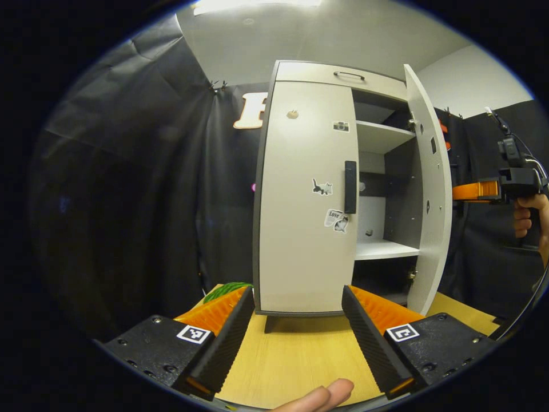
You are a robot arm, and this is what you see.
The image puts the point at (300, 119) at a depth of 18 inches.
Measured in 3D, the distance from the point at (327, 106) to the point at (261, 164) is 11 inches.
The segment joining the point at (209, 170) and the point at (326, 279) has a length of 31 inches.
Of the point at (209, 170) and the point at (353, 136), the one in front from the camera's view is the point at (353, 136).
From the viewpoint of this photo, the point at (203, 262) is 35 inches away.
The scene depth at the point at (261, 164) is 18 inches.
In camera coordinates, the point at (326, 279) has a depth of 17 inches.
